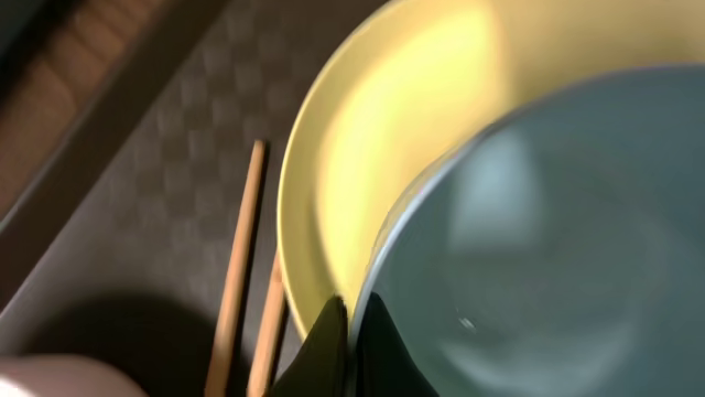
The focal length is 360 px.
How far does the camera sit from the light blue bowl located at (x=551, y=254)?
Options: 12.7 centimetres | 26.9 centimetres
12.7 centimetres
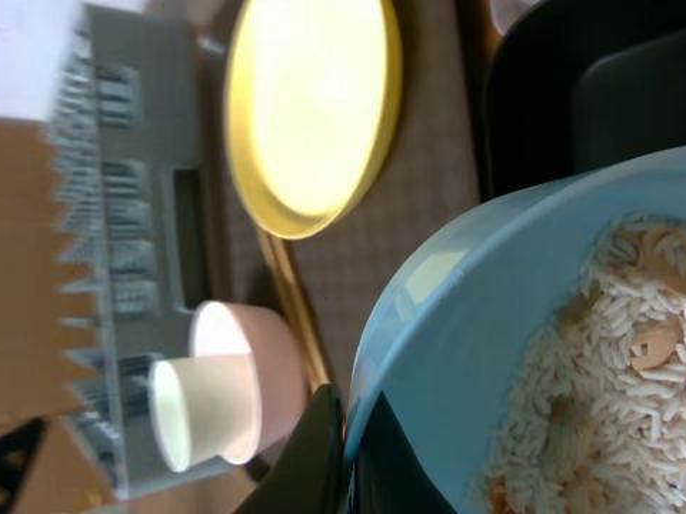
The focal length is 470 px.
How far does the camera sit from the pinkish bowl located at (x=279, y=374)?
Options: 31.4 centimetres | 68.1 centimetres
31.4 centimetres
